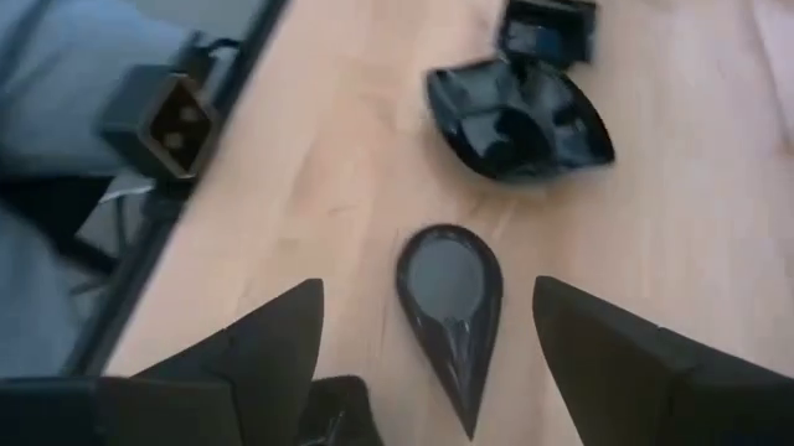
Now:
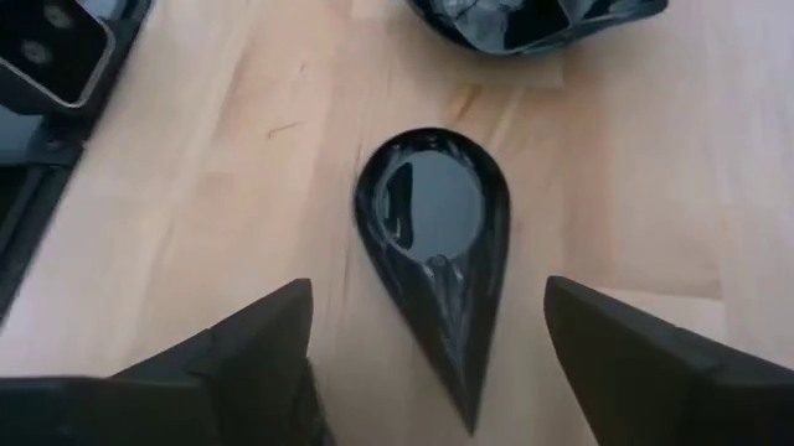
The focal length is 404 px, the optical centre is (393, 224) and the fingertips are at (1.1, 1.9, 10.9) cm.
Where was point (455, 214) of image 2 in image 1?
[466, 289]
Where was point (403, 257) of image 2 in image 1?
[428, 316]
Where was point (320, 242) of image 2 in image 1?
[367, 300]
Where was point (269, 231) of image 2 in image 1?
[329, 287]
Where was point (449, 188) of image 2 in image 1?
[462, 269]
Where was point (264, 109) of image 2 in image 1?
[326, 192]
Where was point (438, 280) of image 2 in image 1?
[451, 334]
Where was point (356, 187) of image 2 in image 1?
[396, 262]
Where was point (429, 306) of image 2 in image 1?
[445, 351]
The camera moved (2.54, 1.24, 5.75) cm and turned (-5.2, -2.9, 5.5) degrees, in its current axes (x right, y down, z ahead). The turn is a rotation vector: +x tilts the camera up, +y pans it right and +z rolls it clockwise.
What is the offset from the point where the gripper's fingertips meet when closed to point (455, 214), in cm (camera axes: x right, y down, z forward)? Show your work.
Match in image 1: (466, 289)
Lens distortion: small
With the camera's turn undone = (466, 289) rotated by (5.2, 2.9, -5.5) degrees = (491, 244)
Disparity in x = 491 − 455 = 36 px
Pixels from centre = 491 − 393 = 98 px
Depth = (focal length × move right − pixels from centre × move ahead) ÷ disparity = (404 × 2.54 − 98 × 5.75) ÷ 36 = (1026.16 − 563.5) ÷ 36 = 462.66 ÷ 36 = 12.9 cm
Right of the camera = (x − centre x) × depth ÷ focal length = (455 − 393) × 12.9 ÷ 404 = 2.0 cm
Down from the camera = (y − centre y) × depth ÷ focal length = (214 − 224) × 12.9 ÷ 404 = -0.3 cm
Offset = (right, down, depth) − fingertips = (2.0, -0.3, 12.9) − (1.1, 1.9, 10.9) = (0.9, -2.2, 2.0) cm
Between the fingers? no
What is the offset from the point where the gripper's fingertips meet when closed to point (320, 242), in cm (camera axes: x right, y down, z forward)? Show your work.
Match in image 1: (367, 300)
Lens distortion: small
With the camera's turn undone = (367, 300) rotated by (5.2, 2.9, -5.5) degrees = (393, 264)
Disparity in x = 393 − 320 = 73 px
Pixels from centre = 393 − 393 = 0 px
Depth = (focal length × move right − pixels from centre × move ahead) ÷ disparity = (404 × 2.54 − 0 × 5.75) ÷ 73 = (1026.16 − 0) ÷ 73 = 1026.16 ÷ 73 = 14.1 cm
Right of the camera = (x − centre x) × depth ÷ focal length = (320 − 393) × 14.1 ÷ 404 = -2.5 cm
Down from the camera = (y − centre y) × depth ÷ focal length = (242 − 224) × 14.1 ÷ 404 = 0.6 cm
Offset = (right, down, depth) − fingertips = (-2.5, 0.6, 14.1) − (1.1, 1.9, 10.9) = (-3.6, -1.3, 3.2) cm
Between the fingers? no
